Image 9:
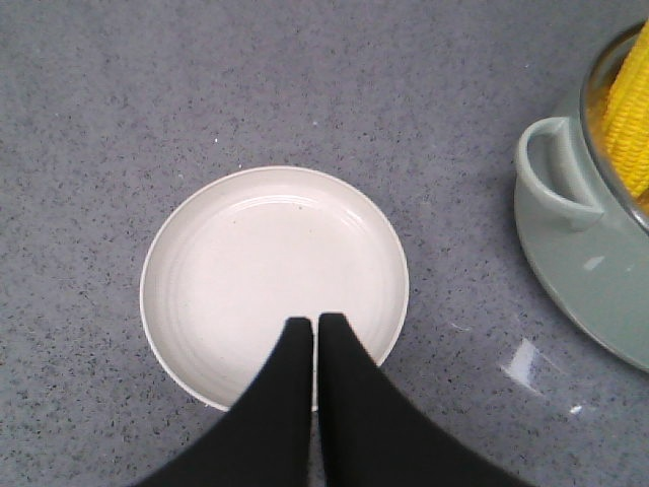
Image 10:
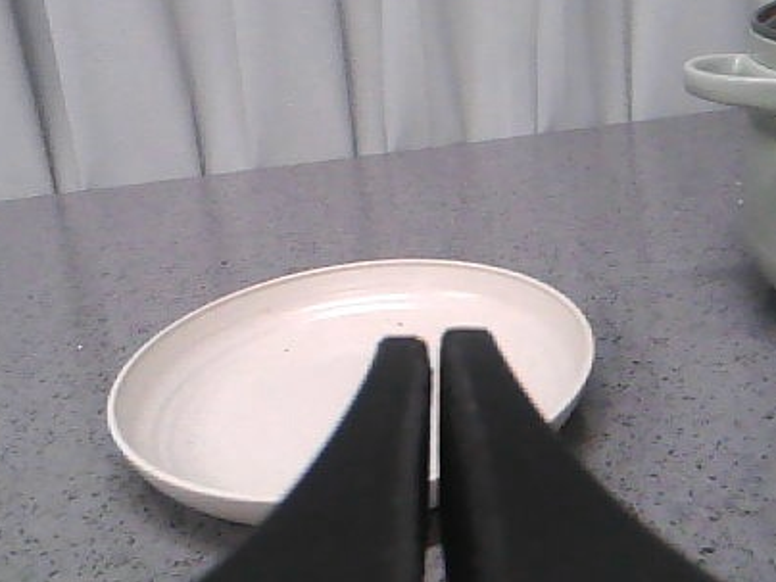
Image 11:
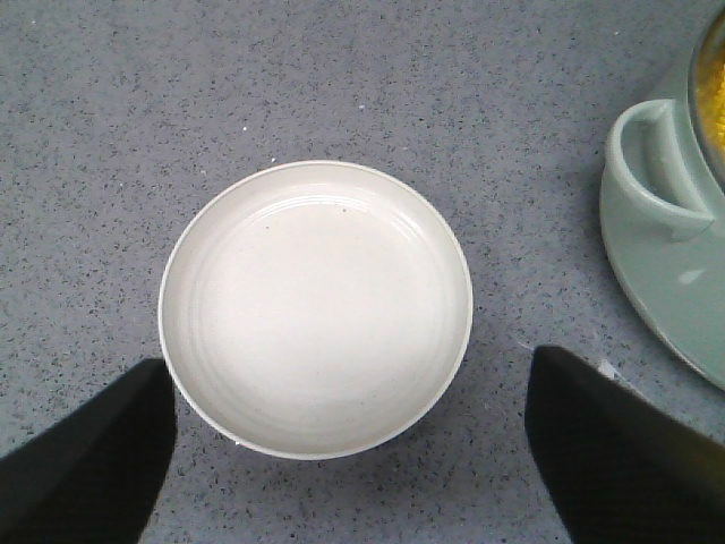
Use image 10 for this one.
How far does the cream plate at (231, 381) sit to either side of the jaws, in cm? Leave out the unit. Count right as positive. -8
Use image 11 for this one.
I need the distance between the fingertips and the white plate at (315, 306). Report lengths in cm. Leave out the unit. 25
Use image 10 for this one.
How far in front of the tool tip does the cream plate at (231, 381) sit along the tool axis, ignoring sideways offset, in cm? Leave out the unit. 26
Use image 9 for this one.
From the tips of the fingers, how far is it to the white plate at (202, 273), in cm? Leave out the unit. 28
